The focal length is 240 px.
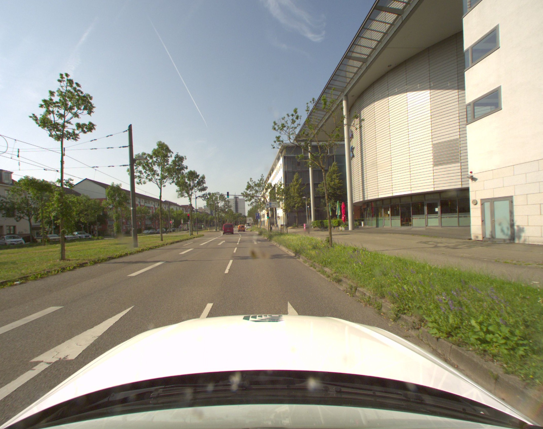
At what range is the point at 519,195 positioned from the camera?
11623mm

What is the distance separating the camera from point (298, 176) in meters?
59.2

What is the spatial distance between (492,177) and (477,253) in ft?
19.1

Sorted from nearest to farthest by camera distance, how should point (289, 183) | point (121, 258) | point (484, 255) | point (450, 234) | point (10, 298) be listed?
point (10, 298) < point (484, 255) < point (121, 258) < point (450, 234) < point (289, 183)

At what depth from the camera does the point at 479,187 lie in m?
13.4

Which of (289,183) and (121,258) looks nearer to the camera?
(121,258)

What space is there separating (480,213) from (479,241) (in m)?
1.58

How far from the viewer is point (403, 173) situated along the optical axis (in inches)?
957

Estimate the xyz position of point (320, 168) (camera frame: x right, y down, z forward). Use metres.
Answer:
(2.26, -2.13, 11.59)

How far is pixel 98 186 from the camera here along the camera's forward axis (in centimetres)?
7142

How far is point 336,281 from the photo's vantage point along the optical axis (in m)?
6.30

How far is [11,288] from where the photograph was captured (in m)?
6.00

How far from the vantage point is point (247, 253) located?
43.8 ft

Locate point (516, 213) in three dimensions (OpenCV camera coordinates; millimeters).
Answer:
(11182, -34, 11726)

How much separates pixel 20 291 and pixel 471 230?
19140mm

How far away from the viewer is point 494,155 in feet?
41.5

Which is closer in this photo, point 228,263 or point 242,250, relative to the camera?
point 228,263

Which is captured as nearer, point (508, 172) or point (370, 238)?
point (508, 172)

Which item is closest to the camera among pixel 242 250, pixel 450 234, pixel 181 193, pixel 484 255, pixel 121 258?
pixel 484 255

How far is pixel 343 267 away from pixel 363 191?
988 inches

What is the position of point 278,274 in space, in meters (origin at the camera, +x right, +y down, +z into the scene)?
(0.20, 1.83, 7.46)

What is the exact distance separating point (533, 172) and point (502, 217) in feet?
7.50

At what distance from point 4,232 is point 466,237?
5993cm
